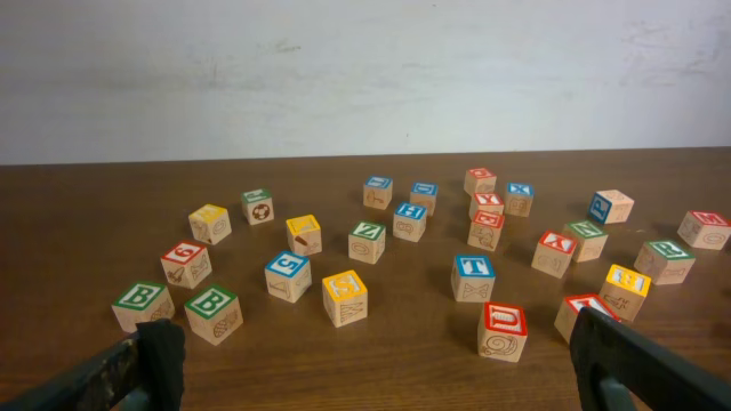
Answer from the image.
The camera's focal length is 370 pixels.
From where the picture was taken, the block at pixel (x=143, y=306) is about 28.9 cm away.
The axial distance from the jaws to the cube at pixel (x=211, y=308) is 15.3 cm.
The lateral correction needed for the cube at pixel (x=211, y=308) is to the left.
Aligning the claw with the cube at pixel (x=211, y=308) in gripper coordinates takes 12.0 cm left and 12.7 cm down.
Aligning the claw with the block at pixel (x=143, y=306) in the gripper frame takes 17.5 cm left and 12.6 cm down.
